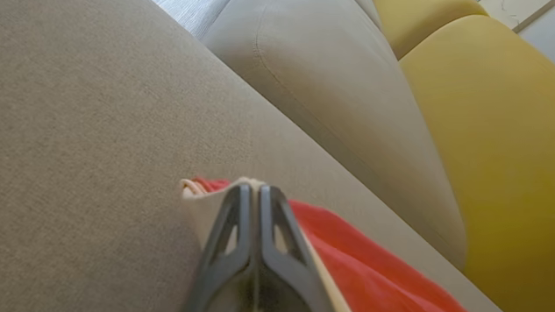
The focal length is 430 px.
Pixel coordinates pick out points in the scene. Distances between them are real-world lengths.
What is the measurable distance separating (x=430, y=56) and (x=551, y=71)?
15.77 inches

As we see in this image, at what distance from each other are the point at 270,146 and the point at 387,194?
388 mm

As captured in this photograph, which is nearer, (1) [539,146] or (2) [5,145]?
(2) [5,145]

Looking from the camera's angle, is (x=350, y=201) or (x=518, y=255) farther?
(x=518, y=255)

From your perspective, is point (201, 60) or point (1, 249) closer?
point (1, 249)

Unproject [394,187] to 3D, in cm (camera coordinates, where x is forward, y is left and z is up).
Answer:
(70.5, -18.8, -4.9)

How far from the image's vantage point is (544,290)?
0.749 metres

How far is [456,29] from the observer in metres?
1.425

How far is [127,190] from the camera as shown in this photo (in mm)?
220

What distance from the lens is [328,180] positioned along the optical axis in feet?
1.316

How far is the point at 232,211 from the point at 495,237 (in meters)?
0.827

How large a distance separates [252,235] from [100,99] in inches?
7.67

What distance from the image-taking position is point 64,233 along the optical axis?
18.2 cm

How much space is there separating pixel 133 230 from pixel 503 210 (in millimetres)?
797

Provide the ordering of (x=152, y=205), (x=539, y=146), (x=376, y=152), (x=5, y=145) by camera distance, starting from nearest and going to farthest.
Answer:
1. (x=5, y=145)
2. (x=152, y=205)
3. (x=376, y=152)
4. (x=539, y=146)

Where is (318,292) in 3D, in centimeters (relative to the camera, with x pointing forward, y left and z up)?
(7.4, -0.7, -2.3)

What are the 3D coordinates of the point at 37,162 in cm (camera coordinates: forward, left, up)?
(19.3, 11.3, -0.3)

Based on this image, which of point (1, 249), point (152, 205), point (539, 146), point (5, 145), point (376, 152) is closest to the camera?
point (1, 249)

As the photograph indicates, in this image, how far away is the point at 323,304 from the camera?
72 mm

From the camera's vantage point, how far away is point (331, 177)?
1.354 feet

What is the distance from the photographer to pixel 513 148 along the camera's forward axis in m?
0.913

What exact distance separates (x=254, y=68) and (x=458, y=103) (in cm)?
73.3

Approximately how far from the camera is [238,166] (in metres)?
0.305
